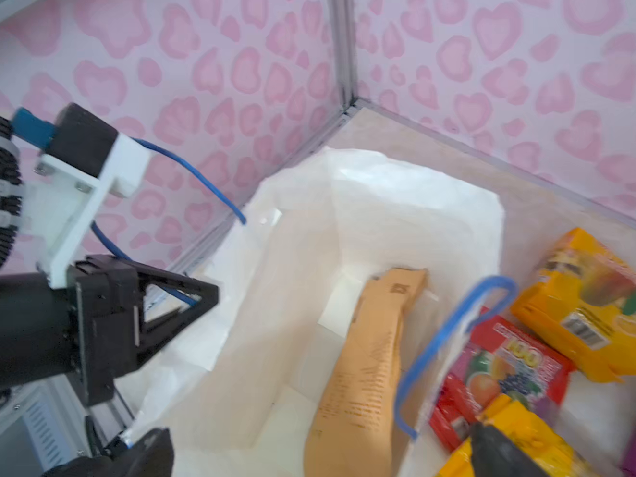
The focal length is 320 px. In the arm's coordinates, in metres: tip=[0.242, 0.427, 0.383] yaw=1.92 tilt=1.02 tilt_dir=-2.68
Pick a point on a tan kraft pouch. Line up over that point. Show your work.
Tan kraft pouch: pixel (360, 371)
Spot straight below the gripper: (365, 461)
Gap right in the image ≈ 0.002 m
Gap up in the image ≈ 0.083 m
Image right, in the arm's axes = (cos(yaw), sin(yaw)) = (cos(1.92), sin(1.92)) = (-0.342, 0.940)
Image up, in the arm's axes = (-sin(yaw), cos(yaw)) = (-0.940, -0.342)
Move = gap right × image right + gap up × image up = 0.002 × (-0.342, 0.940) + 0.083 × (-0.940, -0.342) = (-0.079, -0.027) m
Goal = tip + move = (0.242, 0.427) + (-0.079, -0.027) = (0.163, 0.400) m
Length of the move = √((-0.079)² + (-0.027)²) = 0.083 m
Lined up before the move (within 0.02 m)? 0.083 ≥ 0.02, so no
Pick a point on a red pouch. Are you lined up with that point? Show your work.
Red pouch: pixel (506, 371)
Spot straight below the gripper: (365, 461)
Gap right in the image ≈ 0.174 m
Gap up in the image ≈ 0.086 m
Image right, in the arm's axes = (cos(yaw), sin(yaw)) = (cos(1.92), sin(1.92)) = (-0.342, 0.940)
Image up, in the arm's axes = (-sin(yaw), cos(yaw)) = (-0.940, -0.342)
Move = gap right × image right + gap up × image up = 0.174 × (-0.342, 0.940) + 0.086 × (-0.940, -0.342) = (-0.140, 0.134) m
Goal = tip + move = (0.242, 0.427) + (-0.140, 0.134) = (0.102, 0.561) m
Length of the move = √((-0.140)² + 0.134²) = 0.194 m
Lined up (within 0.02 m)? 0.194 ≥ 0.02, so no
